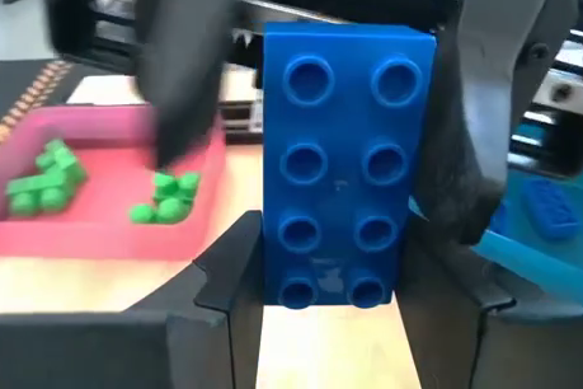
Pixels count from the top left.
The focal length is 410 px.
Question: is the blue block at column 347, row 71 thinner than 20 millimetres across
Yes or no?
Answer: No.

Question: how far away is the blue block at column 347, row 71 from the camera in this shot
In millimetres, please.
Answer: 79 millimetres.

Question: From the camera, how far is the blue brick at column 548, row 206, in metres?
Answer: 0.416 metres.

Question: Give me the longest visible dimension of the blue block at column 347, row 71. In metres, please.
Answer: 0.062 metres.

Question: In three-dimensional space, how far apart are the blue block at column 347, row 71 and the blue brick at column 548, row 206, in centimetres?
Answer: 42.5 centimetres.

